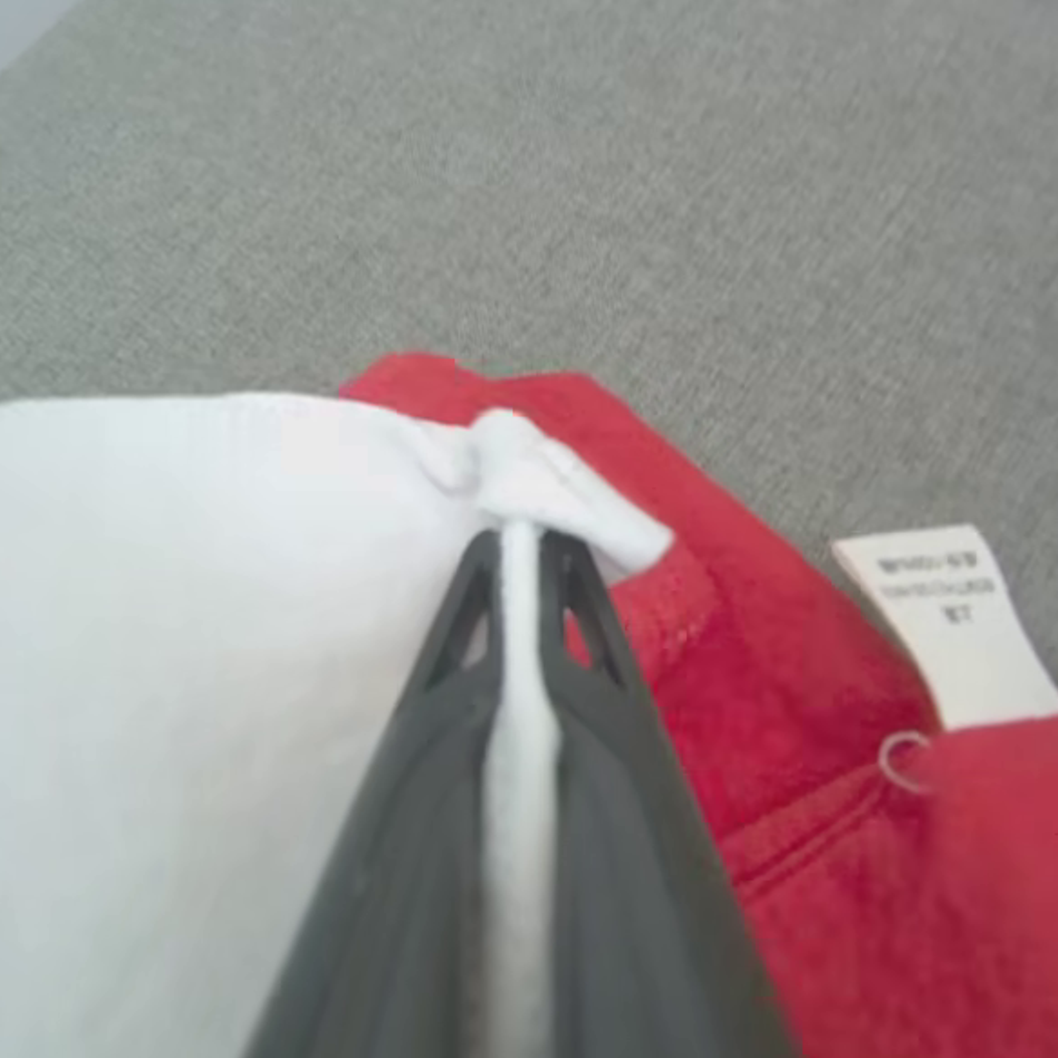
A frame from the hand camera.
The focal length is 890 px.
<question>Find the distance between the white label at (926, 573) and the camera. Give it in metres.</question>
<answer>The camera is 0.126 metres from the white label at (926, 573).</answer>
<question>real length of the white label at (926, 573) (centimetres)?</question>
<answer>I'd guess 2.9 centimetres.</answer>
